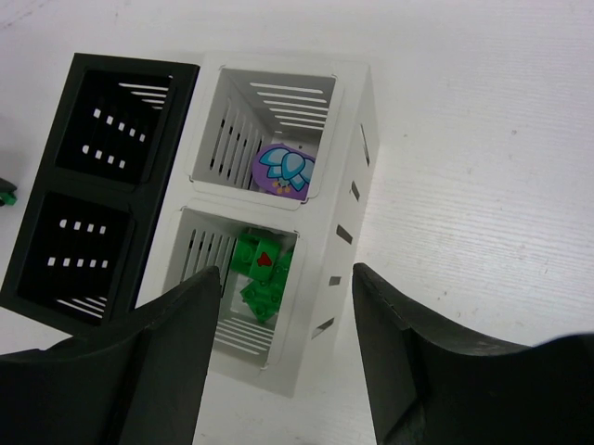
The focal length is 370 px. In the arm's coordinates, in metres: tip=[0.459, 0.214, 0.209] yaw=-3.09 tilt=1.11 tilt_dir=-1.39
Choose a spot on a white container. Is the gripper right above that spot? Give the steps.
White container: pixel (213, 203)
Going straight down, the gripper lands at: (314, 280)
Gap right in the picture ≈ -0.058 m
Gap up in the picture ≈ 0.046 m
Picture right, in the arm's axes = (cos(yaw), sin(yaw)) = (cos(-3.09), sin(-3.09)) = (-0.999, -0.052)
Picture up, in the arm's axes = (-sin(yaw), cos(yaw)) = (0.052, -0.999)
Move = gap right · picture right + gap up · picture up = -0.058 · (-0.999, -0.052) + 0.046 · (0.052, -0.999) = (0.060, -0.043) m
Target = tip + move = (0.459, 0.214) + (0.060, -0.043) = (0.519, 0.171) m
Distance to move = √(0.060² + (-0.043)²) = 0.074 m
Lined up (within 0.02 m)? 0.074 ≥ 0.02, so no
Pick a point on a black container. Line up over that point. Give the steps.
Black container: pixel (75, 271)
Going straight down, the gripper lands at: (314, 280)
Gap right in the picture ≈ -0.206 m
Gap up in the picture ≈ 0.017 m
Picture right, in the arm's axes = (cos(yaw), sin(yaw)) = (cos(-3.09), sin(-3.09)) = (-0.999, -0.052)
Picture up, in the arm's axes = (-sin(yaw), cos(yaw)) = (0.052, -0.999)
Move = gap right · picture right + gap up · picture up = -0.206 · (-0.999, -0.052) + 0.017 · (0.052, -0.999) = (0.207, -0.006) m
Target = tip + move = (0.459, 0.214) + (0.207, -0.006) = (0.666, 0.208) m
Distance to move = √(0.207² + (-0.006)²) = 0.207 m
Already lined up (within 0.02 m)? 0.207 ≥ 0.02, so no
